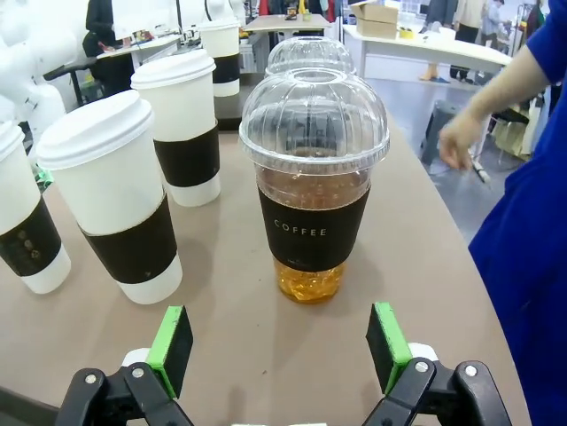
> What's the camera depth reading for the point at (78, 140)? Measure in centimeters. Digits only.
15.3
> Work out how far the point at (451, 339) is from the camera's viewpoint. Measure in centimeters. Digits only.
22.7
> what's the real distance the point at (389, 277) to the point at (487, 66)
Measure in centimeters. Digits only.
195.0
